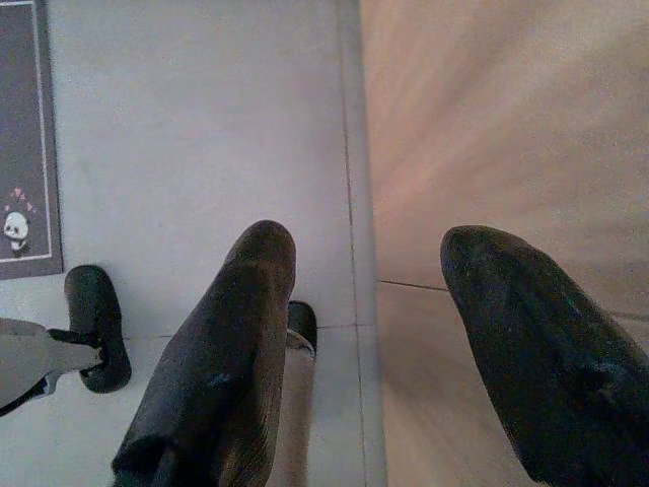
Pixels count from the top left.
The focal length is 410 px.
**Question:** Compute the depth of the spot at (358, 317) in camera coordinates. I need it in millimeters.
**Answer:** 627 mm

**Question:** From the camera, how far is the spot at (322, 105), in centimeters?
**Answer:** 63.5 cm

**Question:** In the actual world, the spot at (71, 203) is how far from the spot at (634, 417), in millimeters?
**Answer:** 714 mm

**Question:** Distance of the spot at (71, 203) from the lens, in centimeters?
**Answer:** 62.1 cm

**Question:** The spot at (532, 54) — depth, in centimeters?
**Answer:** 18.5 cm

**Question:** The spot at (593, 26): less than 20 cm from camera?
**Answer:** yes

